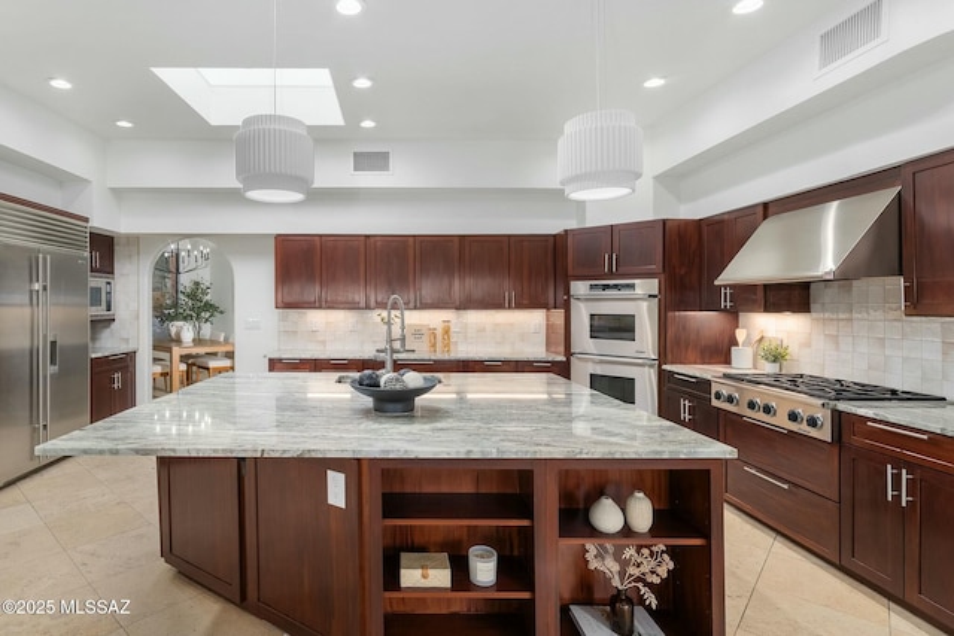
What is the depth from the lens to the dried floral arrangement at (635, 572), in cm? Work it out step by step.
Edge pixels: (587, 567), (674, 567)
Real size across the line of sight ≈ 33.0 cm
Size in pixels = 674 - 587 = 87 px
Focal length ≈ 490 px
Distance from the camera = focal length · real size / size in pixels = 490 · 33.0 / 87 = 185.9 cm
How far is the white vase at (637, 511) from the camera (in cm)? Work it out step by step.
Edge pixels: (639, 490), (639, 533)
Real size across the line of sight ≈ 15.8 cm
Size in pixels = 533 - 490 = 43 px
Distance from the camera = focal length · real size / size in pixels = 490 · 15.8 / 43 = 180.0 cm
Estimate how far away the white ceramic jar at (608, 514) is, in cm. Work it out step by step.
Edge pixels: (605, 494), (606, 534)
Real size across the line of sight ≈ 14.4 cm
Size in pixels = √((606 - 605)² + (534 - 494)²) = 40 px
Distance from the camera = focal length · real size / size in pixels = 490 · 14.4 / 40 = 176.4 cm
